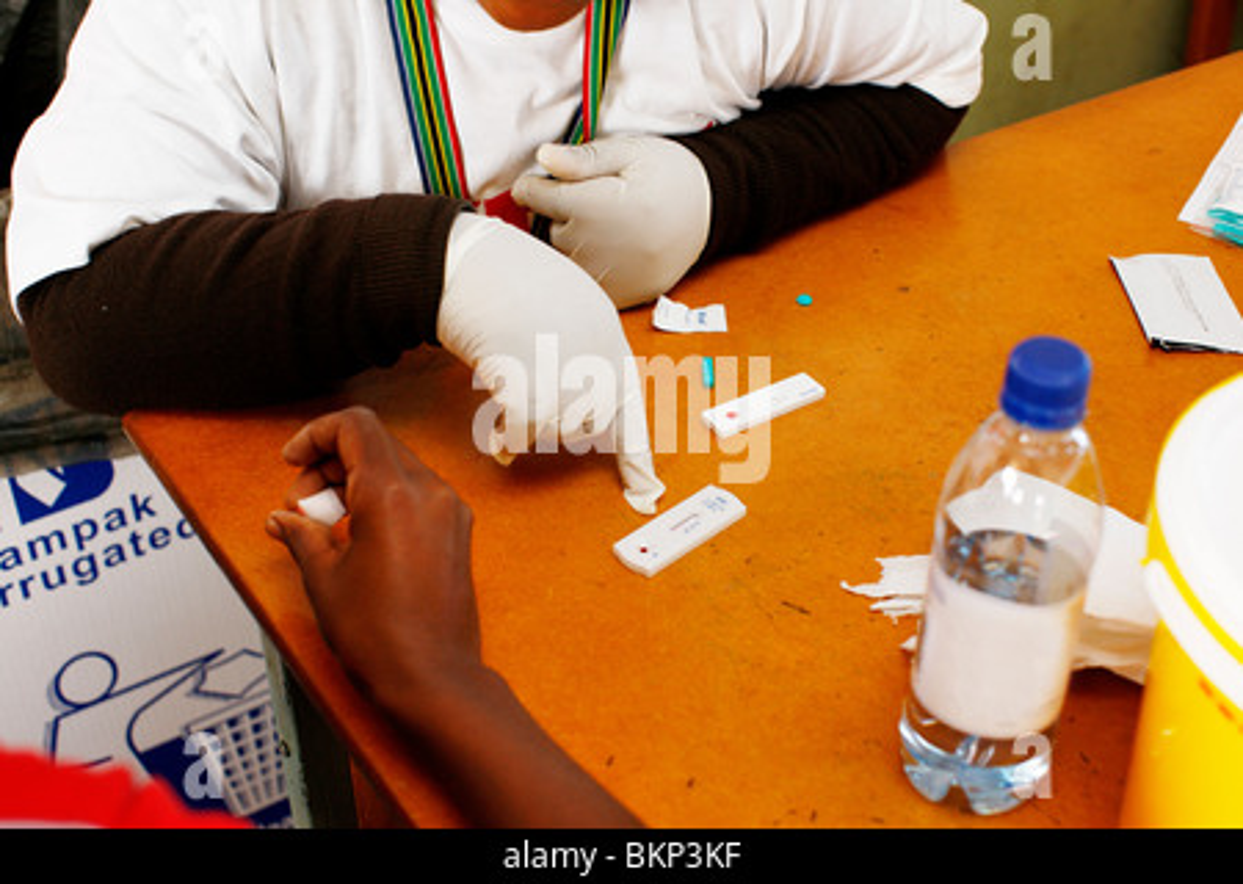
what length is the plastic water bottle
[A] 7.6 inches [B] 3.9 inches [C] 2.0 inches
A
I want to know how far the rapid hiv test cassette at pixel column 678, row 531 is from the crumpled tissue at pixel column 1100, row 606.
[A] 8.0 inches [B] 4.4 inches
A
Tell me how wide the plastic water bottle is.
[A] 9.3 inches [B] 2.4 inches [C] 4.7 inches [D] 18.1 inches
B
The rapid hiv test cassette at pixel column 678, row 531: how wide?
0.9 inches
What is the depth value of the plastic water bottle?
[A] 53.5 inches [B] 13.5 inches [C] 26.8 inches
C
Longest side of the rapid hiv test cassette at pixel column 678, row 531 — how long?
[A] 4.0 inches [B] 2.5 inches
B
